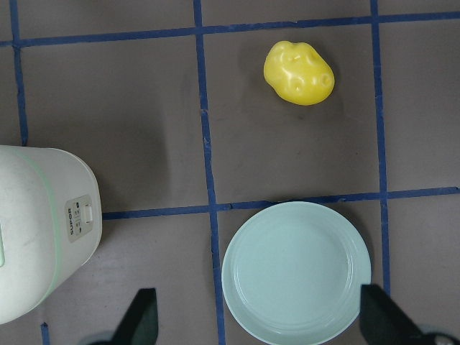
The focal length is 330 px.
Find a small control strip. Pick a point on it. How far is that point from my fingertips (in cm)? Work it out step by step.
Where the fingertips would meet: at (256, 295), depth ≈ 16.0 cm
Small control strip: at (79, 208), depth ≈ 35.8 cm
Forward = object depth − fingertip depth = 35.8 − 16.0 = 19.8 cm
Right of the fingertips ≈ -17.8 cm
Down from the fingertips ≈ -1.9 cm
Straight-line distance = √(forward² + right² + down²) = √(19.8² + (-17.8)² + (-1.9)²) = 26.7 cm
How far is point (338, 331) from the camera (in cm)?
45.4
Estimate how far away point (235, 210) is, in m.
0.463
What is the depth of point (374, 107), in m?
0.457
